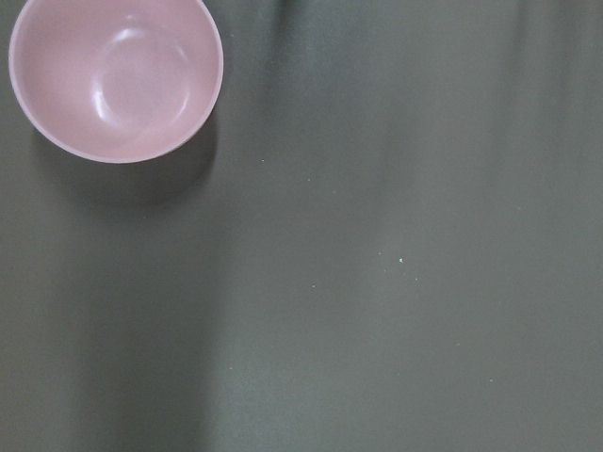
How far does the camera sit from the spot at pixel x=513, y=368?
A. 35.8 cm
B. 15.9 cm
C. 23.9 cm
D. 53.7 cm
Answer: A.
What's the distance to the spot at pixel x=252, y=410 from the camera position?
A. 33.6 cm
B. 16.1 cm
C. 7.7 cm
Answer: A.
At what distance from the camera does the spot at pixel x=98, y=278 appear?
A. 7.8 cm
B. 16.0 cm
C. 32.8 cm
Answer: C.
depth from camera for the spot at pixel x=226, y=97
A. 34.3 cm
B. 9.3 cm
C. 17.9 cm
D. 65.9 cm
Answer: A.
Report the depth value at the spot at pixel x=173, y=76.
A. 65.9 cm
B. 34.0 cm
Answer: B.
the depth at the spot at pixel x=268, y=337?
A. 52.4 cm
B. 33.9 cm
Answer: B.
